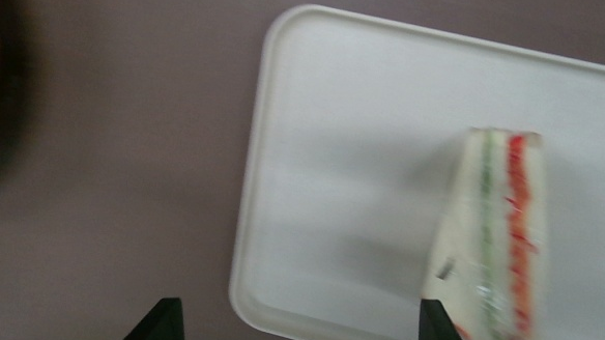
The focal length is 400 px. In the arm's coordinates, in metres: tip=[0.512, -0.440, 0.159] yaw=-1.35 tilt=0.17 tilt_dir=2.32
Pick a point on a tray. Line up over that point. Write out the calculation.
Tray: at (342, 179)
Spot straight below the gripper: (346, 193)
Gap right in the picture ≈ -0.002 m
Gap up in the picture ≈ 0.012 m
Picture right, in the arm's axes = (cos(yaw), sin(yaw)) = (cos(-1.35), sin(-1.35)) = (0.219, -0.976)
Picture up, in the arm's axes = (-sin(yaw), cos(yaw)) = (0.976, 0.219)
Move = gap right · picture right + gap up · picture up = -0.002 · (0.219, -0.976) + 0.012 · (0.976, 0.219) = (0.011, 0.005) m
Goal = tip + move = (0.512, -0.440) + (0.011, 0.005) = (0.523, -0.435) m
Distance to move = √(0.011² + 0.005²) = 0.012 m
Lined up before moving (within 0.02 m)? 0.012 < 0.02, so yes
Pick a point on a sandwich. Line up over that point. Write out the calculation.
Sandwich: at (496, 248)
Spot straight below the gripper: (346, 193)
Gap right in the picture ≈ 0.100 m
Gap up in the picture ≈ -0.013 m
Picture right, in the arm's axes = (cos(yaw), sin(yaw)) = (cos(-1.35), sin(-1.35)) = (0.219, -0.976)
Picture up, in the arm's axes = (-sin(yaw), cos(yaw)) = (0.976, 0.219)
Move = gap right · picture right + gap up · picture up = 0.100 · (0.219, -0.976) + (-0.013) · (0.976, 0.219) = (0.009, -0.100) m
Goal = tip + move = (0.512, -0.440) + (0.009, -0.100) = (0.521, -0.540) m
Distance to move = √(0.009² + (-0.100)²) = 0.100 m
Lined up before moving (within 0.02 m)? 0.100 ≥ 0.02, so no
